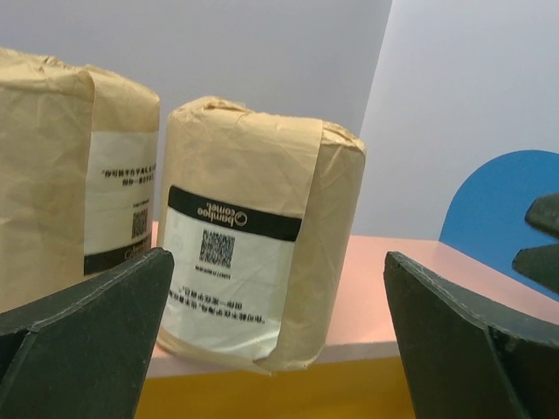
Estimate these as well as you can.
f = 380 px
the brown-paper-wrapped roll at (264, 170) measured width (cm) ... 8.5
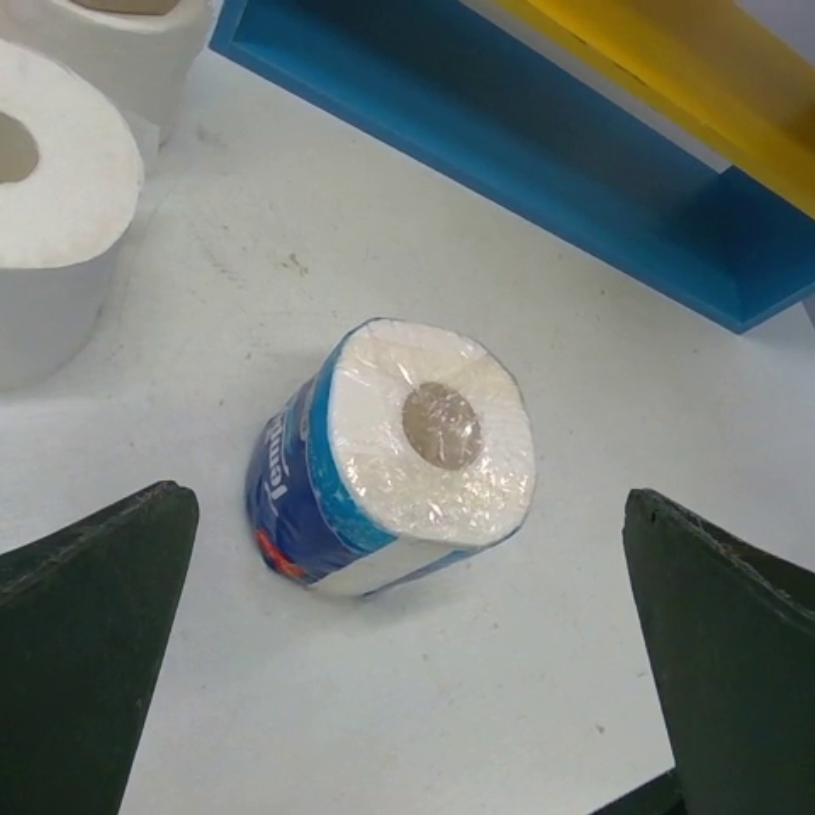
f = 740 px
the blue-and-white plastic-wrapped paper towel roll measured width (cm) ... 14.1
